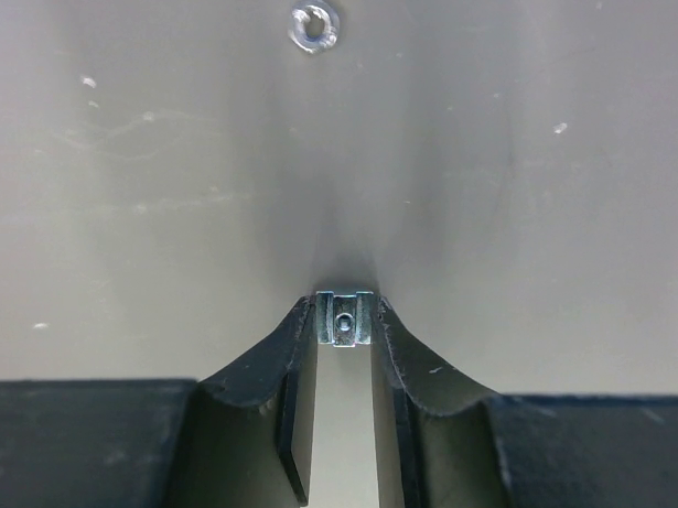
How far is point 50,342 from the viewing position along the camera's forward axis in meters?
0.16

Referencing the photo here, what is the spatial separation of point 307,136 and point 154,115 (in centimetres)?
4.9

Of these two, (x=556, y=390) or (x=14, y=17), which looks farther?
(x=14, y=17)

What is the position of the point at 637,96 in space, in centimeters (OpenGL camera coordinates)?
(9.0, 4.8, -12.8)

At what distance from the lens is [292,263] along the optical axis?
149 mm

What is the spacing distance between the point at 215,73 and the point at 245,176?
0.107ft

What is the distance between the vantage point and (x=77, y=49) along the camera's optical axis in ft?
0.43

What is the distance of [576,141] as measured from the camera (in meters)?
0.13

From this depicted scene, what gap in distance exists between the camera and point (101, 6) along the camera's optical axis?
0.13 meters

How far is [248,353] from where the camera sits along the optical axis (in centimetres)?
9.5

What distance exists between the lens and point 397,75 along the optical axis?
130 mm

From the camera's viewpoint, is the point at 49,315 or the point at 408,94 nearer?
the point at 408,94

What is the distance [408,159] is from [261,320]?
0.250ft

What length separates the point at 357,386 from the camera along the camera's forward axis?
163 millimetres

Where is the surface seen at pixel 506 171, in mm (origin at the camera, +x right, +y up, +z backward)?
(53, 26, -137)

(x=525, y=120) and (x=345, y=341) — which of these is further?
(x=345, y=341)
